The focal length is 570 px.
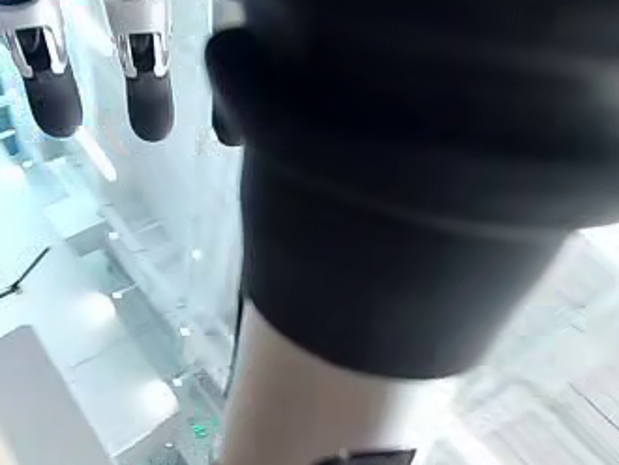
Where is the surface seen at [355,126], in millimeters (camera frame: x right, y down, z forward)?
(5, -11, 64)

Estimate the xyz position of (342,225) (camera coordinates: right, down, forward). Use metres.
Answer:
(0.004, -0.001, 0.072)

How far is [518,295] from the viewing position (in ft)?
0.306

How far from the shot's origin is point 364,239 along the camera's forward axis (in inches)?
2.88

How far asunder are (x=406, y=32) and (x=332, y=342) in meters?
0.049

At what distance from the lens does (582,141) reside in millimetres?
64

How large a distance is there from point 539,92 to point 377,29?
17 millimetres

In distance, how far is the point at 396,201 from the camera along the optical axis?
0.219 feet

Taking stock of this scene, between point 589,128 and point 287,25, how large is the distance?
0.104ft

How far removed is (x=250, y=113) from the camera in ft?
0.222

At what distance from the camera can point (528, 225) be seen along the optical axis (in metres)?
0.070

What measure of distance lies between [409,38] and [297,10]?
0.012 meters

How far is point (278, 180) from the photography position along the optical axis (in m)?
0.072

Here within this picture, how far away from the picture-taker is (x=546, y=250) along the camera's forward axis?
0.082 metres

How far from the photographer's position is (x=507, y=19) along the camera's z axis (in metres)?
0.055

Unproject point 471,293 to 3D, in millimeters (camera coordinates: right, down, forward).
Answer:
(22, 8, 83)
